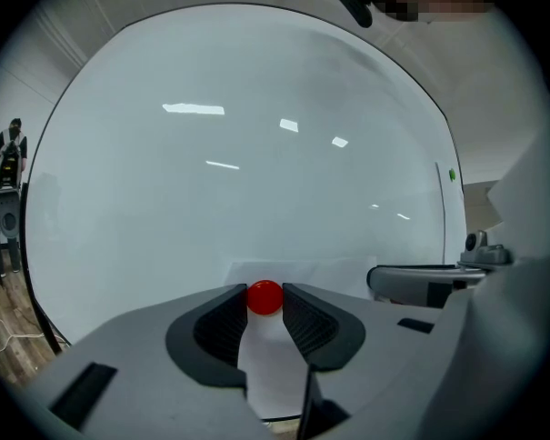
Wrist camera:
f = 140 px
> Judge whether the round red magnet at (265, 297) lies more than 2 inches away from the camera. (Y/N)
Y
> Give me the range from the camera to pixel (378, 235). Use inches.
About 5.0 inches
> depth from camera for pixel (288, 244)
Use inches.
About 4.3 inches
> Estimate how far pixel (310, 234) lies from the round red magnet at (265, 297) in the physical scene. Use inches.
About 2.7 inches
